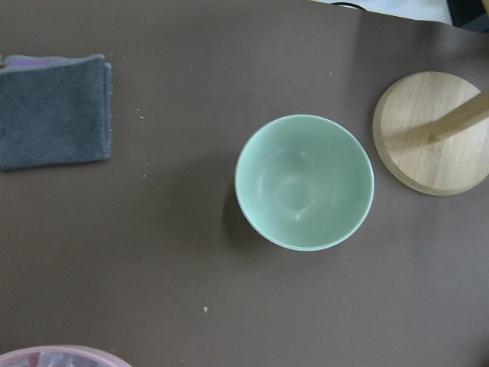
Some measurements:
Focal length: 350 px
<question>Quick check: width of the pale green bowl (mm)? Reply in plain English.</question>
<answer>I'd estimate 132 mm.</answer>
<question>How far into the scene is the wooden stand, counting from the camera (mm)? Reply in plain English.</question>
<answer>About 406 mm from the camera.</answer>
